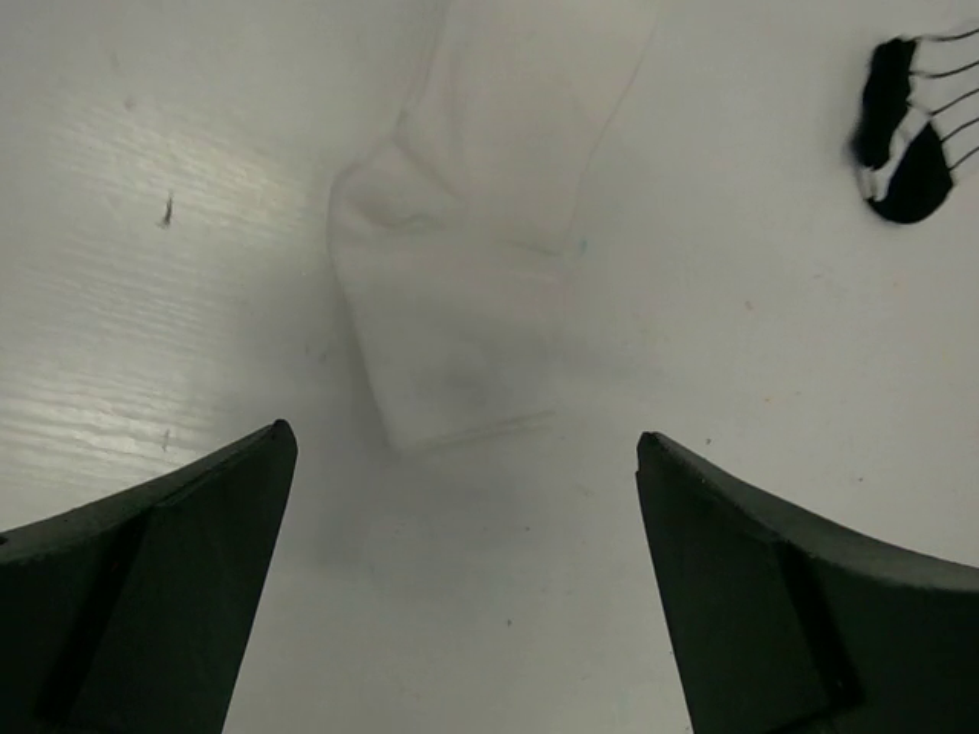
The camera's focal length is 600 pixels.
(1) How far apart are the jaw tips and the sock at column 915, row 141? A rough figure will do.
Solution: 33 centimetres
